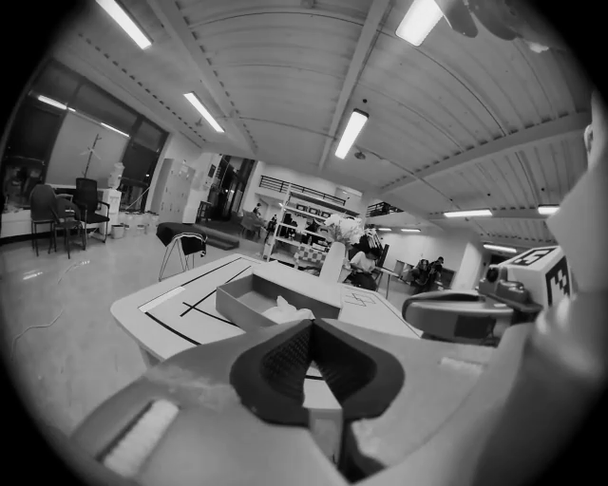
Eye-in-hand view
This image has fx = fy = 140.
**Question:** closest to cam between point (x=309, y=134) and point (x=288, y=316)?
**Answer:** point (x=288, y=316)

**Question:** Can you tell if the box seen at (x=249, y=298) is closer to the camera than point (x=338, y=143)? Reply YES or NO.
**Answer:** YES

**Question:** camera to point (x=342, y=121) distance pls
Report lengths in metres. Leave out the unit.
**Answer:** 1.61

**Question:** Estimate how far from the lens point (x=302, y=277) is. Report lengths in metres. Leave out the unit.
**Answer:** 0.41

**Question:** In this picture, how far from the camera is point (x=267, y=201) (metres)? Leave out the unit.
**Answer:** 4.09

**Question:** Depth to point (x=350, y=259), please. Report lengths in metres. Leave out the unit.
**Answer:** 2.51

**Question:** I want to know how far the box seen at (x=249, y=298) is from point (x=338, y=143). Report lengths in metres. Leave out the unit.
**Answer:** 2.37

